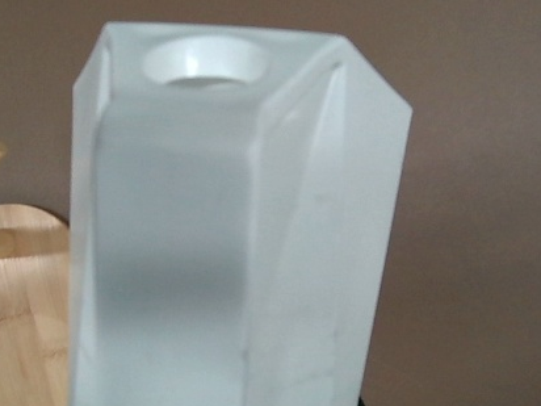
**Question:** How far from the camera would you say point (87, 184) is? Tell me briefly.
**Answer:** Point (87, 184) appears at a camera distance of 7.6 centimeters.

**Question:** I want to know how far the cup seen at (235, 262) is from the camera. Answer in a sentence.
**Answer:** The distance from the camera to the cup seen at (235, 262) is 7.9 centimeters.

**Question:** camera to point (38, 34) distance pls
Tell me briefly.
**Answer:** The camera is separated from point (38, 34) by 42.8 centimeters.

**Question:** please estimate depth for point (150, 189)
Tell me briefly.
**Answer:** The depth of point (150, 189) is 7.4 centimeters.

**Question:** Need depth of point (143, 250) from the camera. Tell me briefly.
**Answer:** Along the camera's viewing axis, point (143, 250) is 7.6 centimeters out.

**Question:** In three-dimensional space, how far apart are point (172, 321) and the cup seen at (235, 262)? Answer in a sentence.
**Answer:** In the real scene, point (172, 321) and the cup seen at (235, 262) are separated by 1.4 centimeters, point to point.

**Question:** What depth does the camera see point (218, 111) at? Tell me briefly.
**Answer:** The camera sees point (218, 111) at a depth of 7.7 centimeters.

